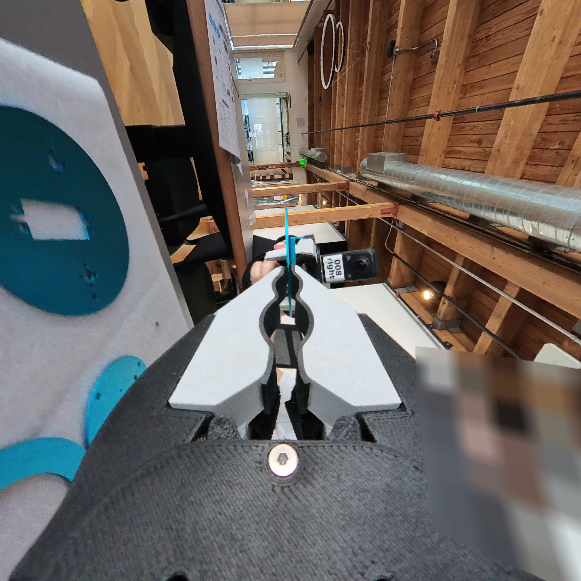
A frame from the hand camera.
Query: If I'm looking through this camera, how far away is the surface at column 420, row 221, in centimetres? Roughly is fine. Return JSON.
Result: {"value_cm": 323}
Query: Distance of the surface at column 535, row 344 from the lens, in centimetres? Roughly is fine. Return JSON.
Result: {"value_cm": 248}
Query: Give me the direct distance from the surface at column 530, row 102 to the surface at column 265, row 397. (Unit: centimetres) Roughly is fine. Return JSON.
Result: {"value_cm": 288}
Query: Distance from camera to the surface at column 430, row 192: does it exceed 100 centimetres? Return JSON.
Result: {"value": true}
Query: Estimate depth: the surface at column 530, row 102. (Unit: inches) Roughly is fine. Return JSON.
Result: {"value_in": 71}
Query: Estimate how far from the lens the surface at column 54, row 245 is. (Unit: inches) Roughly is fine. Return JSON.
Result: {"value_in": 6}
